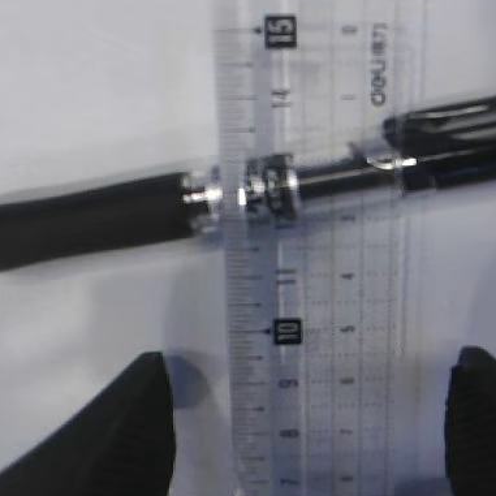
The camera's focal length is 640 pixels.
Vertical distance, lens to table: 0.12 m
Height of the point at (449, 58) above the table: 0.00 m
